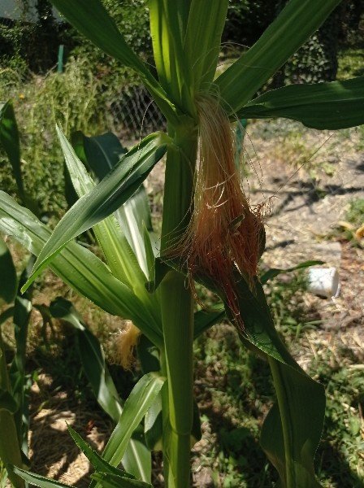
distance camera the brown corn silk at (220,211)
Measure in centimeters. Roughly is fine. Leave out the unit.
73

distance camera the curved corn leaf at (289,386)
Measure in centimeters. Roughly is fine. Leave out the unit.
77

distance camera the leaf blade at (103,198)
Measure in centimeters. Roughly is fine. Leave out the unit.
69

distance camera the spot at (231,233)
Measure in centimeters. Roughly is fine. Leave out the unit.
74

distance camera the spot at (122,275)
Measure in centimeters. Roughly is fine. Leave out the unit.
94

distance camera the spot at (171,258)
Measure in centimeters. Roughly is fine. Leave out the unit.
76

